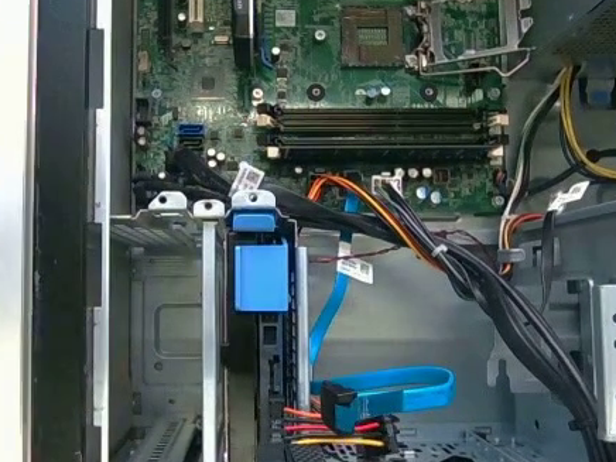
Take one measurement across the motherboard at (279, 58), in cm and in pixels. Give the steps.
Physical span ≈ 23.8 cm
Opposite edges: (137, 57), (500, 62)
Span in pixels = √((500 − 137)² + (62 − 57)²) = 363 px
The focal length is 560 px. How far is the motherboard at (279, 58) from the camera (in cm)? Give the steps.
Depth = focal length × physical span ÷ span in pixels = 560 × 23.8 ÷ 363 = 36.7 cm
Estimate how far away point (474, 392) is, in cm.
37.9
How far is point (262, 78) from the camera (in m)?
0.375
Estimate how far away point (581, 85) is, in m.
0.385
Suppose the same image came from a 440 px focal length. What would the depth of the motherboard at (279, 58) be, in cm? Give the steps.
Depth = focal length × physical span ÷ span in pixels = 440 × 23.8 ÷ 363 = 28.8 cm
